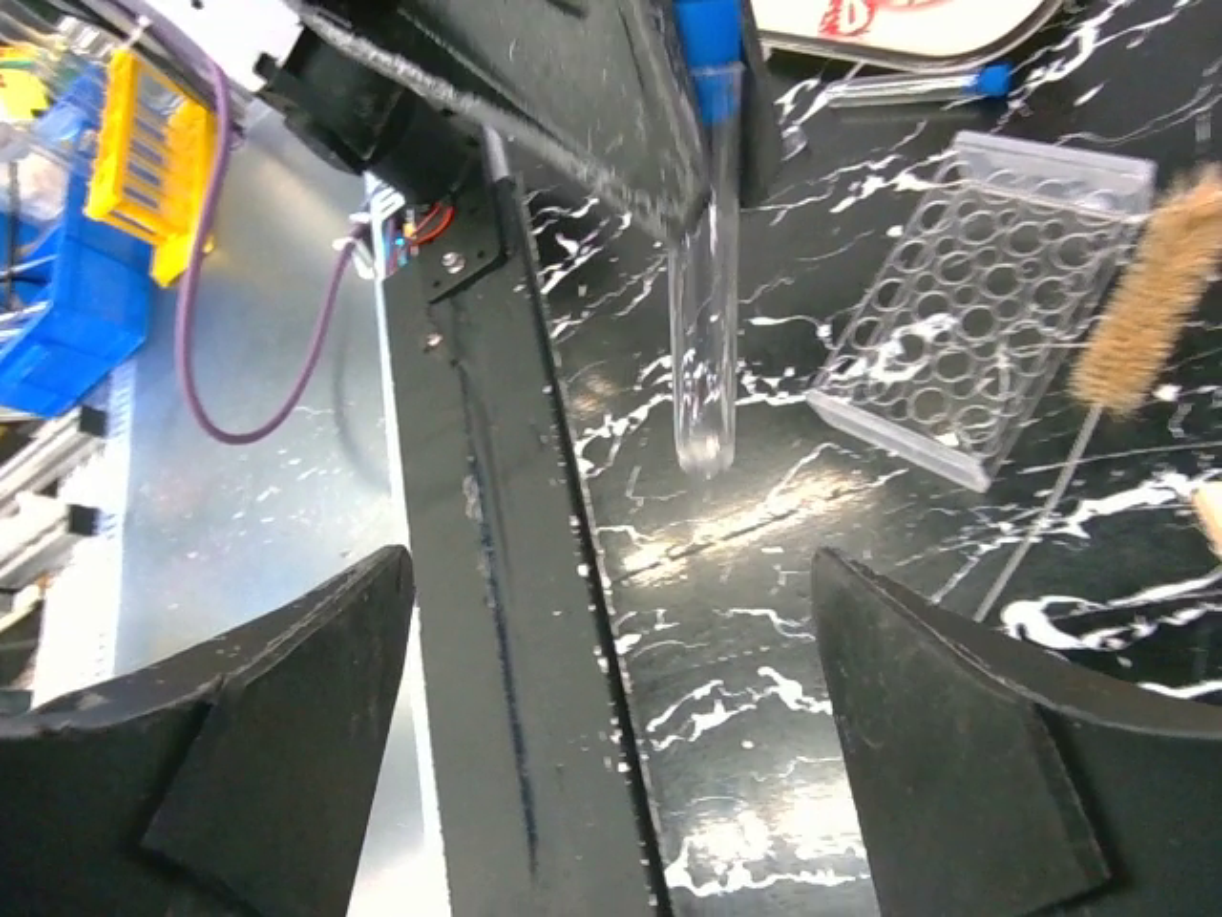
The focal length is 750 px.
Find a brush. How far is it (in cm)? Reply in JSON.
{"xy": [1159, 291], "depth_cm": 27.6}
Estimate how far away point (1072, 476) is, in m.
0.289
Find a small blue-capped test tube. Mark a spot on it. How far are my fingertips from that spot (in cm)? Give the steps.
Where the fingertips would meet: pixel (609, 564), depth ~ 14.9 cm
Small blue-capped test tube: pixel (990, 81), depth ~ 34.0 cm
Forward = object depth - fingertip depth = 34.0 - 14.9 = 19.1 cm
Right of the fingertips ~ 17.3 cm
Down from the fingertips ~ -19.7 cm
Straight-line distance = sqrt(forward**2 + right**2 + down**2) = sqrt(19.1**2 + 17.3**2 + (-19.7)**2) = 32.4 cm
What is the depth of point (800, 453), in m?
0.350
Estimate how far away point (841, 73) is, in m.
0.396
